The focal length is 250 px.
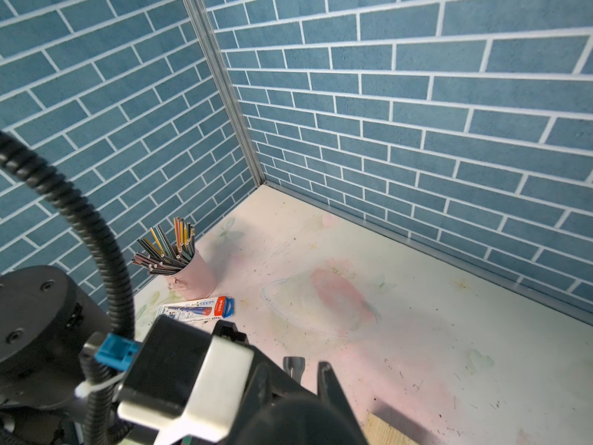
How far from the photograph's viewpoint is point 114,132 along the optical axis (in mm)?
581

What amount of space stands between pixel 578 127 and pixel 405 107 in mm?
216

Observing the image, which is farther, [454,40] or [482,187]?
[482,187]

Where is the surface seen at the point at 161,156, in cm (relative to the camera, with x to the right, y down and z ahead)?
(-37.2, -16.7, 67.7)

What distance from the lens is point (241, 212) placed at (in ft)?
2.673

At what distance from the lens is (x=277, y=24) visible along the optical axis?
1.693ft

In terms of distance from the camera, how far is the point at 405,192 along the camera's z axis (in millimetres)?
559

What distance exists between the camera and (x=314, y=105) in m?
0.580

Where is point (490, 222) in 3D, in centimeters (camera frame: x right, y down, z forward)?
(35.5, 0.1, 47.2)

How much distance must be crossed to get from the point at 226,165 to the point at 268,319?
0.516m

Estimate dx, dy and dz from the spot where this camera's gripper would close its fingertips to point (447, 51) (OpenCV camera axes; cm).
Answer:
(21.3, -27.6, 27.1)

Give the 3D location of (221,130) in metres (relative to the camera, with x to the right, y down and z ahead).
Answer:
(-0.240, -0.269, 0.790)

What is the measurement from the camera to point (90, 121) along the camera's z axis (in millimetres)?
541

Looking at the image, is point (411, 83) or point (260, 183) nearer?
point (411, 83)

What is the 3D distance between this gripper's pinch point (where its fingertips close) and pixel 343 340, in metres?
0.433

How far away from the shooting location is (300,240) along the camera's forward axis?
68.0 cm

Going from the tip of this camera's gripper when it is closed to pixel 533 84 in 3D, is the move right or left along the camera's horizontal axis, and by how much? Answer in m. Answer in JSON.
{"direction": "right", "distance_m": 0.298}

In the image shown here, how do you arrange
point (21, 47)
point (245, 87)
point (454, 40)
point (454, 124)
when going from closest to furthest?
point (454, 40) < point (454, 124) < point (21, 47) < point (245, 87)

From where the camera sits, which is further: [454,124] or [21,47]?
[21,47]

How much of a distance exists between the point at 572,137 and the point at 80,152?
860mm

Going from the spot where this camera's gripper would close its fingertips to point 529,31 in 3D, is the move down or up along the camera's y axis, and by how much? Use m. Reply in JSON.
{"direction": "up", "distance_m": 0.259}

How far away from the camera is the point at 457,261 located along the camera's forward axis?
1.801ft

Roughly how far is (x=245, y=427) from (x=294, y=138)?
2.251 ft

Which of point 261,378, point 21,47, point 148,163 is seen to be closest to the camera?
point 261,378

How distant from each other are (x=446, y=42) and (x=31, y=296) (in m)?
0.494

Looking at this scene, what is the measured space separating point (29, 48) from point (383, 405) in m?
0.854

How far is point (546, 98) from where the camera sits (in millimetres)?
328
